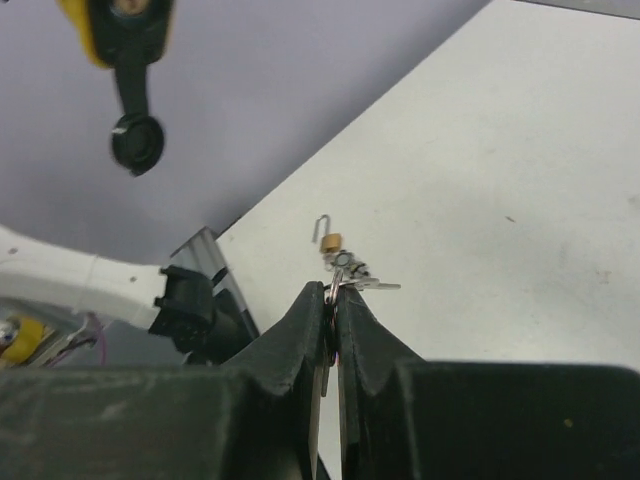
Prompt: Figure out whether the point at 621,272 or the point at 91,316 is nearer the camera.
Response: The point at 621,272

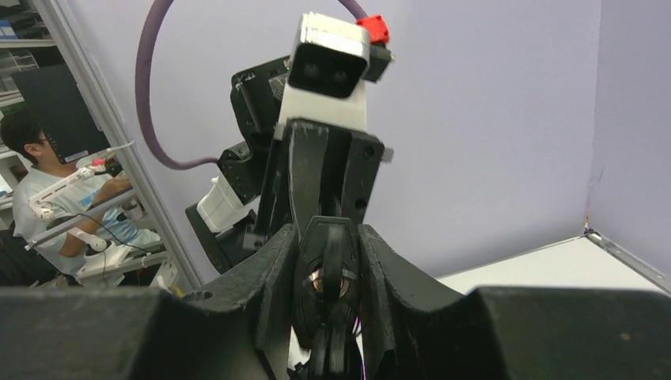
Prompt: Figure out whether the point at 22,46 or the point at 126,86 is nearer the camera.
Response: The point at 126,86

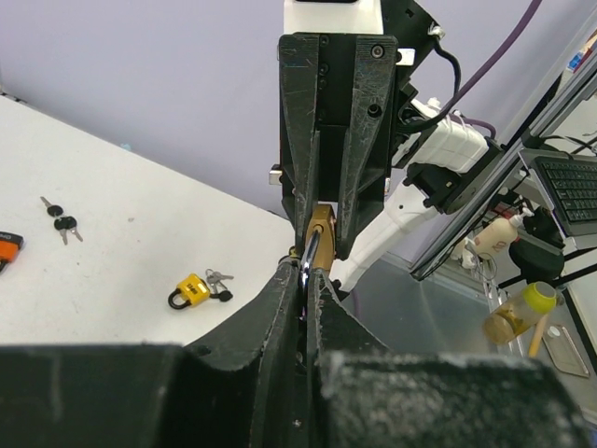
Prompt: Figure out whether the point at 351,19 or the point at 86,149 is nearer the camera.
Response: The point at 351,19

